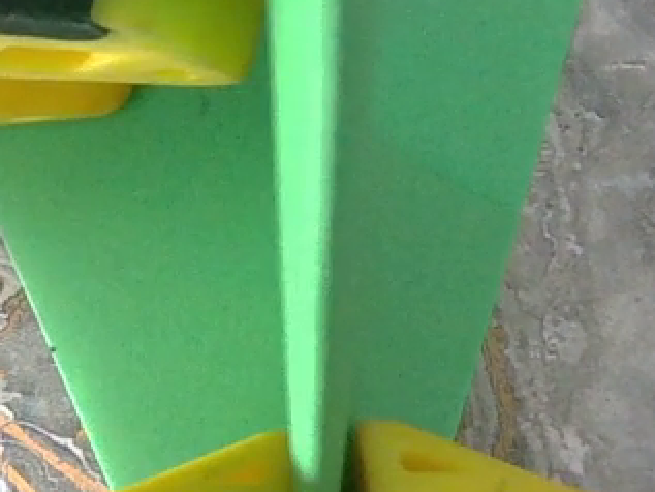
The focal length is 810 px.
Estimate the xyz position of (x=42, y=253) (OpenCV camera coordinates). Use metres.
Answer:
(-0.042, 0.001, 0.119)

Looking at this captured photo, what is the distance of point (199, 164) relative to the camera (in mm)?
111

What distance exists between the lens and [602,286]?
118 millimetres

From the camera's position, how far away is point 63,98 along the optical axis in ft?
0.361

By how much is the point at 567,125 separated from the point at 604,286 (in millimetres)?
24

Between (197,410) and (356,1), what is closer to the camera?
(356,1)

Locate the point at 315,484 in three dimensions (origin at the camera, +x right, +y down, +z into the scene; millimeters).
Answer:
(-1, 22, 77)

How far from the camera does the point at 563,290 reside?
0.386ft

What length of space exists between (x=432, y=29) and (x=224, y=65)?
3.2 centimetres

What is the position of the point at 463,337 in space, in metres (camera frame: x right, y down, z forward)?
(0.019, 0.012, 0.112)

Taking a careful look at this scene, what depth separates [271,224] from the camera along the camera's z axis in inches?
4.30

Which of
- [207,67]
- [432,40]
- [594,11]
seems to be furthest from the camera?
[594,11]

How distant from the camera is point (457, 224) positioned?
0.106 meters

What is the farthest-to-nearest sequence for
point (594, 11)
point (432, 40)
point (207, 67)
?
point (594, 11) → point (432, 40) → point (207, 67)

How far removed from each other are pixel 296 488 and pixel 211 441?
0.039 metres

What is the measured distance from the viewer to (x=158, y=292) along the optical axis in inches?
4.51

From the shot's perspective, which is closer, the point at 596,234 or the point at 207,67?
the point at 207,67

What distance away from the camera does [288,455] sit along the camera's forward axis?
0.085 meters

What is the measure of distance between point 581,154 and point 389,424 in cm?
5.2

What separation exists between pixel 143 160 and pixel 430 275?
4.3 centimetres

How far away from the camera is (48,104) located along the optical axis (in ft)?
0.358

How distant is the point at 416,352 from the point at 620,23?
0.058 m
